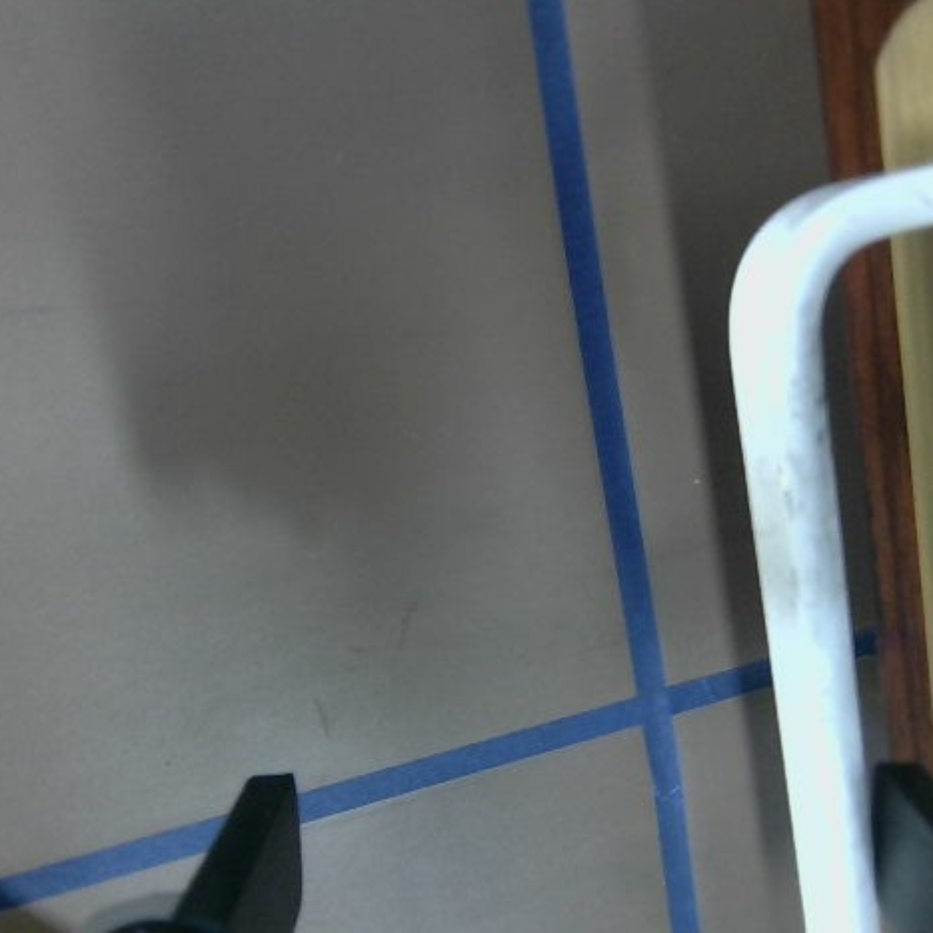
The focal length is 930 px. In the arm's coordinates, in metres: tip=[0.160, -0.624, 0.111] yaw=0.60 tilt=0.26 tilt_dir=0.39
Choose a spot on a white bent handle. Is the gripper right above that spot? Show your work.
White bent handle: at (798, 252)
Going straight down, the gripper lands at: (448, 591)
Gap right in the picture ≈ 0.029 m
Gap up in the picture ≈ 0.090 m
Picture right, in the arm's axes = (cos(yaw), sin(yaw)) = (cos(0.60), sin(0.60)) = (0.825, 0.565)
Picture up, in the arm's axes = (-sin(yaw), cos(yaw)) = (-0.565, 0.825)
Move = gap right × picture right + gap up × picture up = 0.029 × (0.825, 0.565) + 0.090 × (-0.565, 0.825) = (-0.027, 0.091) m
New position = tip + move = (0.160, -0.624) + (-0.027, 0.091) = (0.133, -0.533) m
Length of the move = √((-0.027)² + 0.091²) = 0.095 m
Lined up (within 0.02 m)? 0.095 ≥ 0.02, so no
